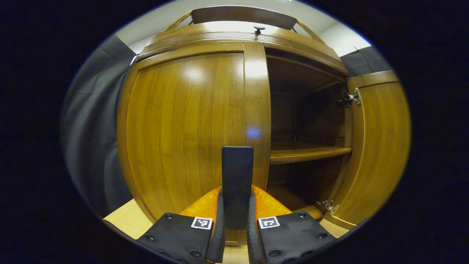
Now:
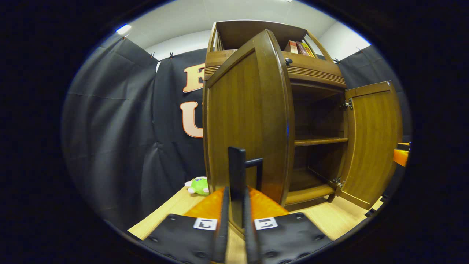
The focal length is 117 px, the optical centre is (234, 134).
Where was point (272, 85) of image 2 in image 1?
moved
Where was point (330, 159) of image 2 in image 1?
[322, 175]
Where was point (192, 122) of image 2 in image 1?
hidden
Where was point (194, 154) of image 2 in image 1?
hidden
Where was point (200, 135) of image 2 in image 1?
hidden
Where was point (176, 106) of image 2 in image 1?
hidden
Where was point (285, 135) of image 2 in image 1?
moved
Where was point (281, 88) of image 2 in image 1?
moved
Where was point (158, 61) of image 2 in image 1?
[136, 53]
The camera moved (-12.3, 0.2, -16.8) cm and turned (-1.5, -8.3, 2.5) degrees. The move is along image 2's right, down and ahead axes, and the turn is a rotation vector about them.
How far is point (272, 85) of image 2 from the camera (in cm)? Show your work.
In image 1: it moved, so can't triangulate
Depth ≈ 12.8 cm
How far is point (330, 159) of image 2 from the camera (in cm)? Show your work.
In image 1: (322, 175)
Lens distortion: too large to triangulate
Depth ≈ 43.3 cm
